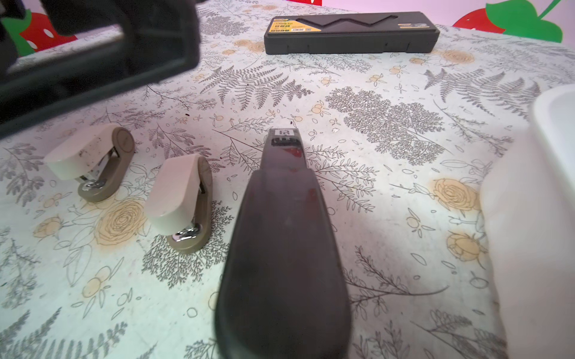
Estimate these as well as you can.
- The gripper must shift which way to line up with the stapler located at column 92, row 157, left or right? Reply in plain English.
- Relative to the end effector, the stapler located at column 92, row 157 falls on the left.
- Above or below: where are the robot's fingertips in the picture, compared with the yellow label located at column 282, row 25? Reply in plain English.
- The robot's fingertips appear below the yellow label located at column 282, row 25 in the picture.
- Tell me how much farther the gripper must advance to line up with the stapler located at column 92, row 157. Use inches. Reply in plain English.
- Along the gripper's pointing direction, the stapler located at column 92, row 157 lies ahead of the fingertips by 3.3 inches.
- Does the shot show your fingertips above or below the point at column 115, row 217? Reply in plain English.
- The fingertips appear below the point at column 115, row 217 in the shot.
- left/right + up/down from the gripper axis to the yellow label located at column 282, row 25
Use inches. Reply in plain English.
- To center the yellow label located at column 282, row 25 on the tool axis, the gripper moves 0.1 inches to the right and 5.6 inches up.
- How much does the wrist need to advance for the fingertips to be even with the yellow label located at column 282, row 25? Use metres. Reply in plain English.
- Depth-wise, along the approach, the yellow label located at column 282, row 25 lies in front of the fingers by 0.327 metres.
